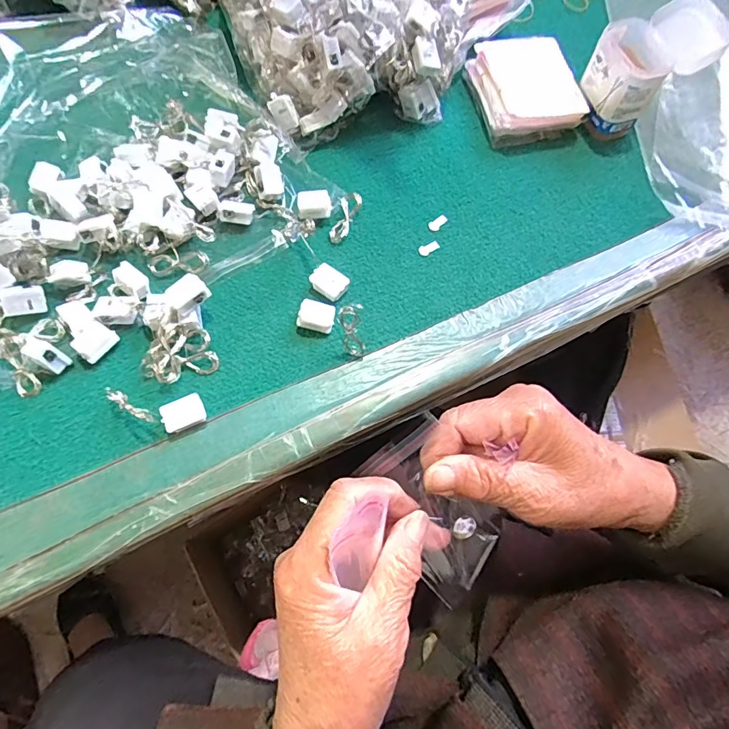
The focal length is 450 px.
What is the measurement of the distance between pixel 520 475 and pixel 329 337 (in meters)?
0.18

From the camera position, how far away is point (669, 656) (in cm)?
19.7

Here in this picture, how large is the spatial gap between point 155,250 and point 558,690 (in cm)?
38.8

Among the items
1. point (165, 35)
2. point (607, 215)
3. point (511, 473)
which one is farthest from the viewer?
point (165, 35)

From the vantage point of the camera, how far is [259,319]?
0.35 meters

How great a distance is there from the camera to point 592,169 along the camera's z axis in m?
0.42

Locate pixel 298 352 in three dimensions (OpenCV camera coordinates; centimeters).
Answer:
(-5.1, -1.0, 34.5)

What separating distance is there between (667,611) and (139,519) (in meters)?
0.31

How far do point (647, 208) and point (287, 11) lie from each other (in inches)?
13.77

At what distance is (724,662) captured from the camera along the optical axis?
0.19 metres

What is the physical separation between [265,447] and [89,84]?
1.262ft

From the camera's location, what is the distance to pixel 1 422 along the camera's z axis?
31.9 centimetres

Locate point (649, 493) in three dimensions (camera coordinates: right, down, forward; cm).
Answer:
(14.7, 6.6, 23.2)

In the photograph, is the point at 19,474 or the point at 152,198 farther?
the point at 152,198

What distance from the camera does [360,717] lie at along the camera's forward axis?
0.18 meters

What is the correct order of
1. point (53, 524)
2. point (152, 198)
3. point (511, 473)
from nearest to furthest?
point (511, 473) → point (53, 524) → point (152, 198)

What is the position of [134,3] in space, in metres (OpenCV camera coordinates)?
(-0.238, -0.374, 0.467)

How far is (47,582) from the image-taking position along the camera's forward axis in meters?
0.29

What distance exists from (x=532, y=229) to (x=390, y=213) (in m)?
0.12

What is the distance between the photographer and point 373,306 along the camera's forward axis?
36.0 cm

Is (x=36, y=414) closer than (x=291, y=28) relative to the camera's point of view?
Yes

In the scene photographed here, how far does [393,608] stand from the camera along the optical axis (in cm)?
20.2
